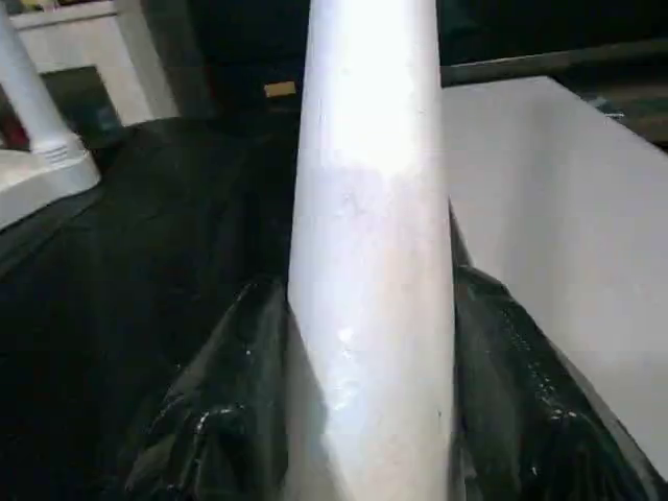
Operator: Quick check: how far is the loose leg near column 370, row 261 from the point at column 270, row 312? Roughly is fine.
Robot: Approximately 23 mm.
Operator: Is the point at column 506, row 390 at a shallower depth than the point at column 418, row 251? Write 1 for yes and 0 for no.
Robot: 1
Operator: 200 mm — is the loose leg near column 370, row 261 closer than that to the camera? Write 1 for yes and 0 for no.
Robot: 1
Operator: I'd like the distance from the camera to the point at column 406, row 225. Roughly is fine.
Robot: Approximately 90 mm.
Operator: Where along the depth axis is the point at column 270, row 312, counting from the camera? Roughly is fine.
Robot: Approximately 86 mm.
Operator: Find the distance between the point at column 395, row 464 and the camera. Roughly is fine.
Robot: Approximately 79 mm.
